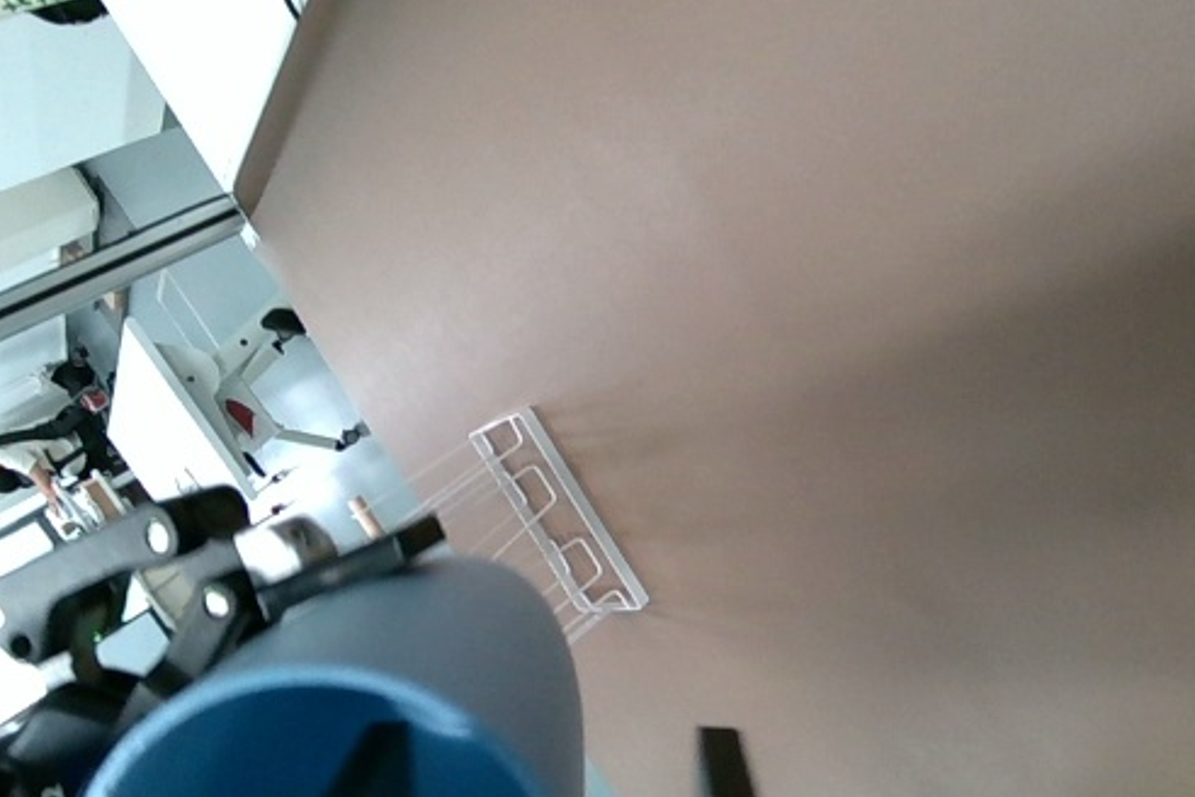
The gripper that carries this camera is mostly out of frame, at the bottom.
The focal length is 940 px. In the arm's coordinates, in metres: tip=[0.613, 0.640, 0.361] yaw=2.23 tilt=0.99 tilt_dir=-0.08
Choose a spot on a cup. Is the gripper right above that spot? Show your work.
Cup: pixel (491, 662)
Spot straight below the gripper: (567, 765)
Gap right in the image: about -0.016 m
Gap up in the image: about 0.017 m
Image right, in the arm's axes = (cos(yaw), sin(yaw)) = (cos(2.23), sin(2.23)) = (-0.612, 0.790)
Image up, in the arm's axes = (-sin(yaw), cos(yaw)) = (-0.790, -0.612)
Move = gap right * image right + gap up * image up = -0.016 * (-0.612, 0.790) + 0.017 * (-0.790, -0.612) = (-0.004, -0.023) m
Goal = tip + move = (0.613, 0.640) + (-0.004, -0.023) = (0.609, 0.617) m
Distance to move = sqrt((-0.004)^2 + (-0.023)^2) = 0.023 m
Lined up (within 0.02 m)? 0.023 >= 0.02, so no
